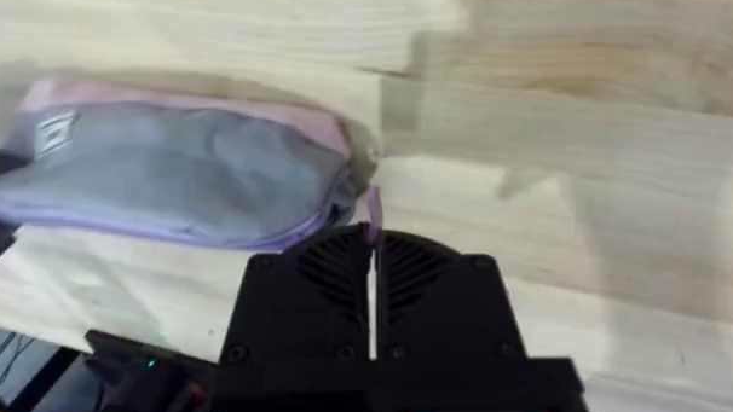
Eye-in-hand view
> Estimate the camera's range to the bag at (183,166). In cm, please. Number only.
23.7
> The spot at pixel (582,109) is how far from the camera? In cm, please. Number only.
22.0
> Give me the range from the camera to the spot at pixel (307,102). In cm, please. Number only.
25.9
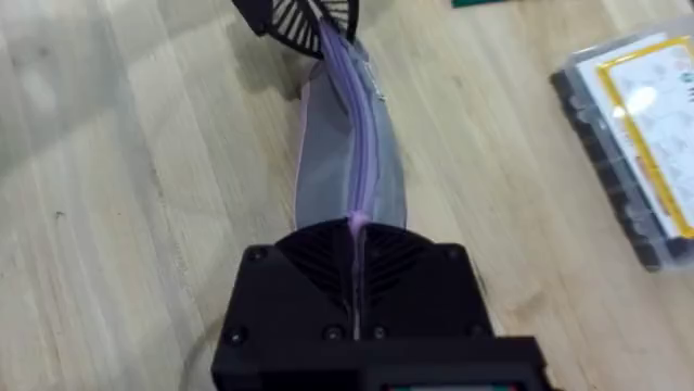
> Estimate the camera's range to the spot at pixel (415,133). In cm, please. Number only.
36.1
> The box at (634,109) is how far from the camera? In cm, please. Number only.
33.7
> Give me the range from the camera to the spot at pixel (288,169). In cm, please. Number only.
34.7
